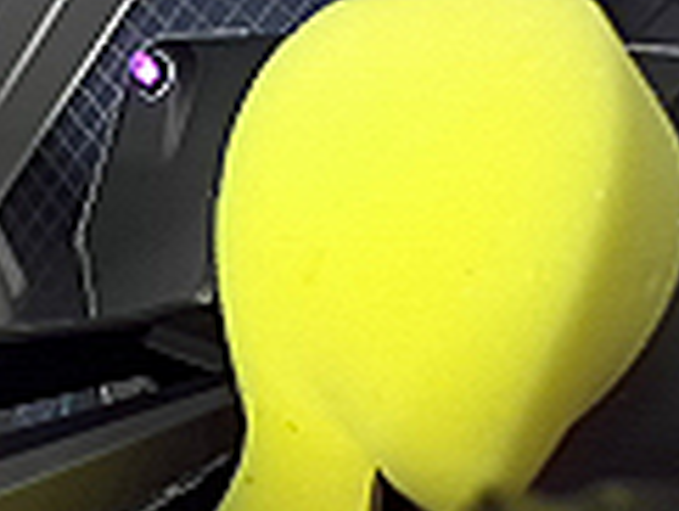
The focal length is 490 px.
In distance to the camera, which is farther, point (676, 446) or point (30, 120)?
point (30, 120)

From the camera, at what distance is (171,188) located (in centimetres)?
52.6

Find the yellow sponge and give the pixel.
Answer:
(446, 249)

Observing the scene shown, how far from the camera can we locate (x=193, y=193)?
20.19 inches

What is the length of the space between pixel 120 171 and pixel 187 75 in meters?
0.13

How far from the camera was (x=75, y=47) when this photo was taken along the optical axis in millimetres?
947

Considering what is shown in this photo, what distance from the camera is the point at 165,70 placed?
536 millimetres

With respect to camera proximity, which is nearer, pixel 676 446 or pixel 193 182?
pixel 676 446

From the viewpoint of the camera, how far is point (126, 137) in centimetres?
55.9

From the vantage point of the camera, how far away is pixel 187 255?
500 millimetres

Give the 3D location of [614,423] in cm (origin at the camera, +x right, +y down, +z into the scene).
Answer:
(20.0, 12.2, 35.2)

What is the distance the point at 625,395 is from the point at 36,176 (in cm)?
110.5

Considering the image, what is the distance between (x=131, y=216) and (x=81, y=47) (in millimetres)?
614

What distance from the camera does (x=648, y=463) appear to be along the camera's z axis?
1.118 ft

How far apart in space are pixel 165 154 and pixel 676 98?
0.47 m

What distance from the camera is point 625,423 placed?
1.151ft

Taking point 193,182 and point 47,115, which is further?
point 47,115

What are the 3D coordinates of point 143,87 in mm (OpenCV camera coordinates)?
(-216, -185, 541)
